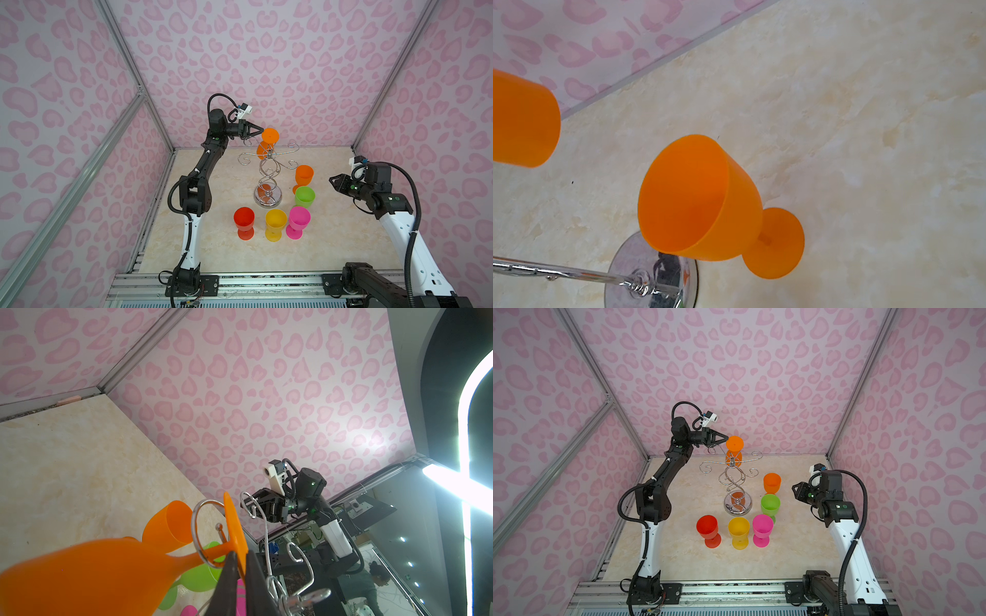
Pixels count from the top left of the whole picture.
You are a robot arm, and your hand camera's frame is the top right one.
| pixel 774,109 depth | 43.1 centimeters |
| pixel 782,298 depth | 32.9 centimeters |
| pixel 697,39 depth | 57.3 centimeters |
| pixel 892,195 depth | 32.6 centimeters |
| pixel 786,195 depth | 37.5 centimeters |
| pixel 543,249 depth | 54.4 centimeters |
